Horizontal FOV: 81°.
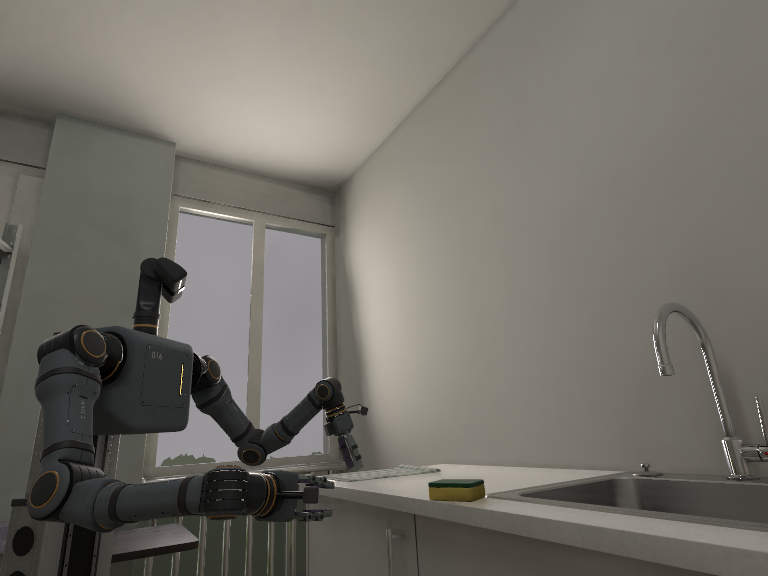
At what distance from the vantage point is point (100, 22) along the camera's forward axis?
173.7 centimetres

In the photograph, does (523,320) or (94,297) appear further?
(94,297)

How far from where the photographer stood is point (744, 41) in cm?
105.6

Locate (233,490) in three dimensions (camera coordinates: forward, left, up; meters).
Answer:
(0.668, 0.223, -0.300)

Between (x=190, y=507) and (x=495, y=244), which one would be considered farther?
(x=495, y=244)

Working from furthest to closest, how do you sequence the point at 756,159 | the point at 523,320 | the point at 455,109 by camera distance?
the point at 455,109, the point at 523,320, the point at 756,159

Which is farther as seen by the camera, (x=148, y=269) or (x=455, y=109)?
(x=455, y=109)

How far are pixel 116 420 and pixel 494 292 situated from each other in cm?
122.8

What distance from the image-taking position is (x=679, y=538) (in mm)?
504

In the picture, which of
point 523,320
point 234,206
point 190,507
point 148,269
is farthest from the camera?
point 234,206

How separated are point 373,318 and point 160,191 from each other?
1.284 m

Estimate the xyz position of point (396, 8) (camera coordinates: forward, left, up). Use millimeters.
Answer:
(1749, -48, 1083)

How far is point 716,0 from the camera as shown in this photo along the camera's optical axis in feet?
3.671

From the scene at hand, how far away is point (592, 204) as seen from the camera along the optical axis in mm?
1352

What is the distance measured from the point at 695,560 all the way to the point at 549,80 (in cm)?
148.2

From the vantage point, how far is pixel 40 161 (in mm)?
2188

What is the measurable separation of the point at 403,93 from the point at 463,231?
82.2cm

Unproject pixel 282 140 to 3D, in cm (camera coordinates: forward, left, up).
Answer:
(248.5, 55.9, 81.2)

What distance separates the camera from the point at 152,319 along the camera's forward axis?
118.6 cm

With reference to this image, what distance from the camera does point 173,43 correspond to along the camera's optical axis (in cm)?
184.6

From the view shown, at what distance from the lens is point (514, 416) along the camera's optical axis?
151.3 cm

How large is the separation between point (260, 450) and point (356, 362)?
1135 millimetres

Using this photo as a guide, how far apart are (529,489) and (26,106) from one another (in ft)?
8.711
